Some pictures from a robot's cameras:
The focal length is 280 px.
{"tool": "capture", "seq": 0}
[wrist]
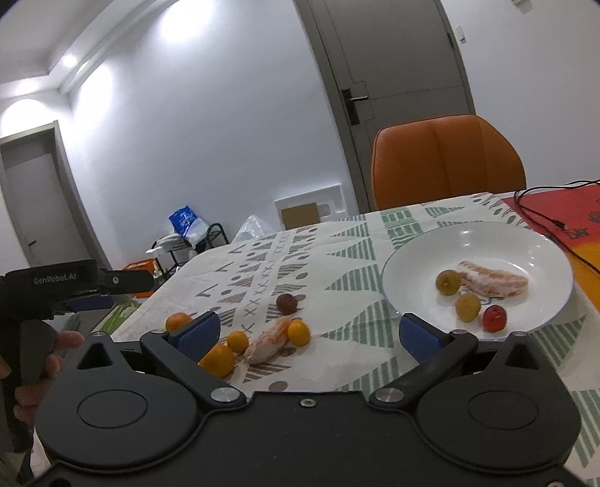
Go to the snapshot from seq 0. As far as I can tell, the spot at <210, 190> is 194.1 centimeters from the camera.
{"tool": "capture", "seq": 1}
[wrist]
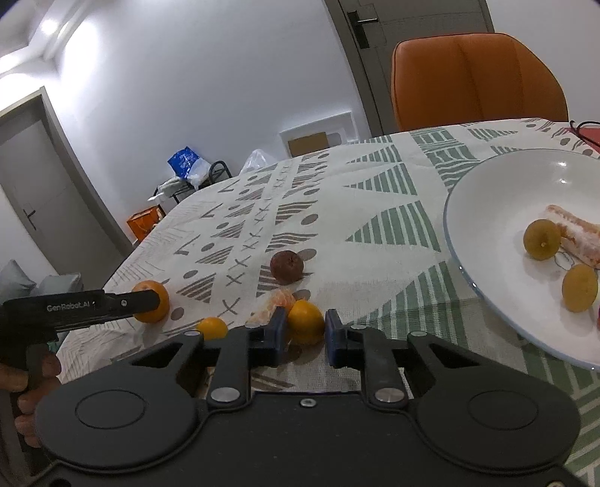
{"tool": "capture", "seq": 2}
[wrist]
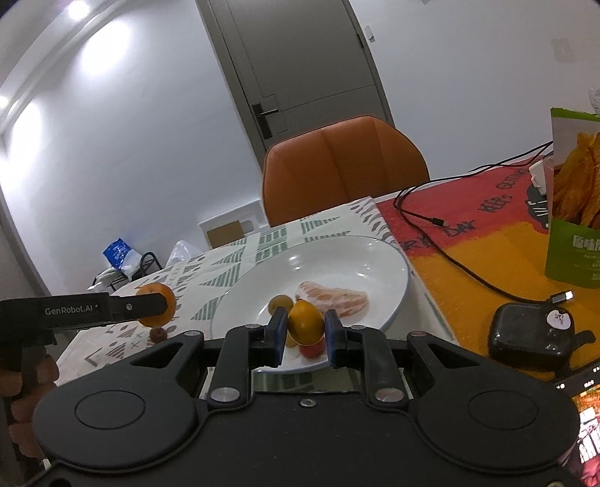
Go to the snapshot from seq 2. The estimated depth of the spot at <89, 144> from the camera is 151.0 centimeters.
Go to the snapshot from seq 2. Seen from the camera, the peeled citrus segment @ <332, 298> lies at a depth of 26.7 centimeters.
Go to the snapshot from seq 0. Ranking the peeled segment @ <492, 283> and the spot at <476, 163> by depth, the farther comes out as the spot at <476, 163>.
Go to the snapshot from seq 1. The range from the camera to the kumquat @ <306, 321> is 14.1 centimeters.
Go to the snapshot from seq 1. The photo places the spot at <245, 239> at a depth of 29.3 centimeters.
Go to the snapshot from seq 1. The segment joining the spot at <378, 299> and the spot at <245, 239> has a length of 16.8 centimeters.
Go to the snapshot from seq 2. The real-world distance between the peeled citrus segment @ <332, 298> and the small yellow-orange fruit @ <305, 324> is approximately 14.3 centimeters.
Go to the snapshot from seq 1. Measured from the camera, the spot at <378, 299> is 17.4 centimeters away.
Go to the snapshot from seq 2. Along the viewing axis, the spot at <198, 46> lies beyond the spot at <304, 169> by 55.4 centimeters.
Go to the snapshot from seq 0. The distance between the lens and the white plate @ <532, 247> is 24.2 centimeters.
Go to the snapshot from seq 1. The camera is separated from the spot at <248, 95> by 151.7 centimeters.
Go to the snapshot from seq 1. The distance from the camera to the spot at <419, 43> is 49.6 centimeters.
